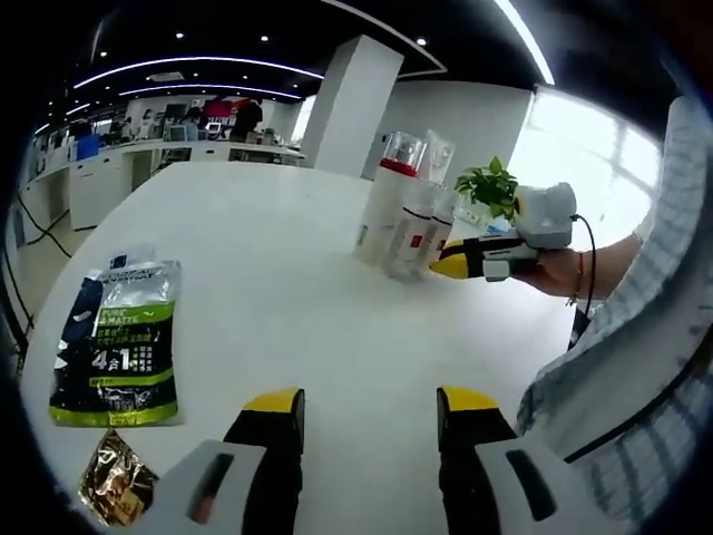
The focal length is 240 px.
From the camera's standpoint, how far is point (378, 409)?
4.90 inches

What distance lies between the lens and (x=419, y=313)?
0.23m

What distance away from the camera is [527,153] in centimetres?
165.2

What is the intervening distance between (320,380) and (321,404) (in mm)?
16

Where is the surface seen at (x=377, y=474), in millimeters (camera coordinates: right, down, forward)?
(5, 95, 88)

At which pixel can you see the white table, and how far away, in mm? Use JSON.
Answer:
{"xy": [256, 246], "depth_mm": 242}

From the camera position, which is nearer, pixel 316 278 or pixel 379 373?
pixel 379 373

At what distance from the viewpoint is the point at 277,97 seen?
4.02 metres

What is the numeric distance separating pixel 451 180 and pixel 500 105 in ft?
3.75

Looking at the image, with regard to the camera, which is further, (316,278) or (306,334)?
(316,278)

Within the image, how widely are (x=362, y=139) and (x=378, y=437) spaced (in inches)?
116.32

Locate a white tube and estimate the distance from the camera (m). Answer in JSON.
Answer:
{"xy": [438, 156], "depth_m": 0.264}

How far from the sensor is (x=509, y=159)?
181.9cm

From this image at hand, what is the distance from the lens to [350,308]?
0.20 m

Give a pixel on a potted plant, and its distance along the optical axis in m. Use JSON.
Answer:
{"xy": [490, 187], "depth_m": 0.937}

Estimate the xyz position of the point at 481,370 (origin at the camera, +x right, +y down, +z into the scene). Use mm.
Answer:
(100, 77, 177)

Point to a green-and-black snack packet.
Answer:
(117, 334)

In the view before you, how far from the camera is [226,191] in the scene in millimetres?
392

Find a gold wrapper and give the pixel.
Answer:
(111, 488)

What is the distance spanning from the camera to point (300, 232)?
12.17 inches

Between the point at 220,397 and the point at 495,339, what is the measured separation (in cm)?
25.4
